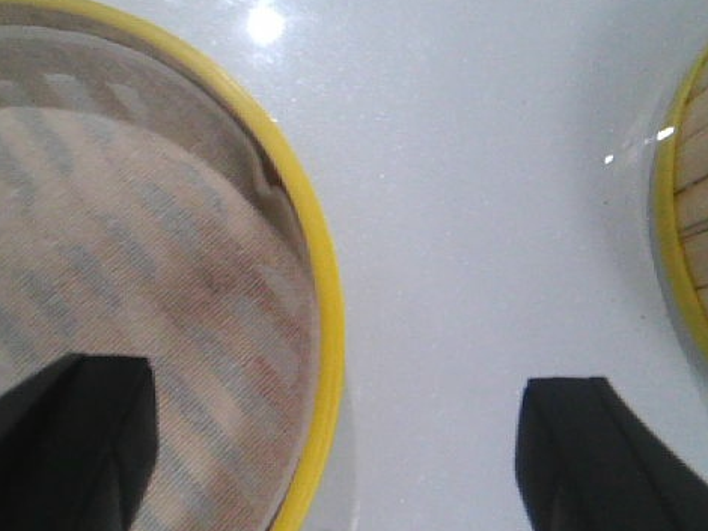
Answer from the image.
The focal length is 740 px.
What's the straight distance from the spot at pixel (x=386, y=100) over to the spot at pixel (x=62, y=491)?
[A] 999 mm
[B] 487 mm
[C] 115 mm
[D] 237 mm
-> D
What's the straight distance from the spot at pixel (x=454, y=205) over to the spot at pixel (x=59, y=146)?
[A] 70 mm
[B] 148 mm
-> B
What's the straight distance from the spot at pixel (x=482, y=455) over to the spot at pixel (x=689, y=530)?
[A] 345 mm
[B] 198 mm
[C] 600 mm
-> B
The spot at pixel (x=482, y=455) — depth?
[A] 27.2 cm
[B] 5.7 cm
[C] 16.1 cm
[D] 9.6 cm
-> A
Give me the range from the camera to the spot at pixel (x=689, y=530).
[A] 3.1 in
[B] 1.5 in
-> A
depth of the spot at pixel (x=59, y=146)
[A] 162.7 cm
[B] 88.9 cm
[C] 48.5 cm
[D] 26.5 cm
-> D
